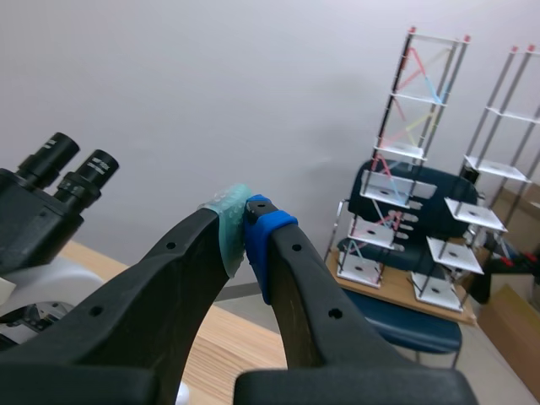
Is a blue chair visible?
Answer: yes
